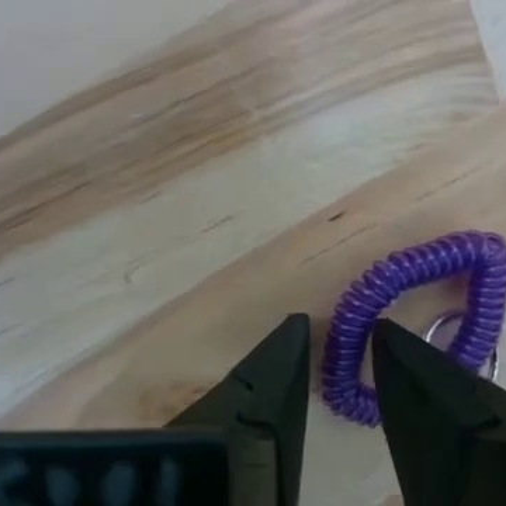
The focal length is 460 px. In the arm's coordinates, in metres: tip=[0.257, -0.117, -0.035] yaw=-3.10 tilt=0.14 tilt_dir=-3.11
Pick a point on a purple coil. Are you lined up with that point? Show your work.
Purple coil: pixel (475, 252)
Where the gripper would land: (342, 336)
Gap right in the image ~ 0.028 m
Gap up in the image ~ 0.022 m
Image right, in the arm's axes = (cos(yaw), sin(yaw)) = (cos(-3.10), sin(-3.10)) = (-0.999, -0.042)
Image up, in the arm's axes = (-sin(yaw), cos(yaw)) = (0.042, -0.999)
Move = gap right * image right + gap up * image up = 0.028 * (-0.999, -0.042) + 0.022 * (0.042, -0.999) = (-0.027, -0.023) m
Target = tip + move = (0.257, -0.117) + (-0.027, -0.023) = (0.230, -0.140) m
Distance to move = sqrt((-0.027)**2 + (-0.023)**2) = 0.035 m
Lined up (within 0.02 m)? 0.035 >= 0.02, so no
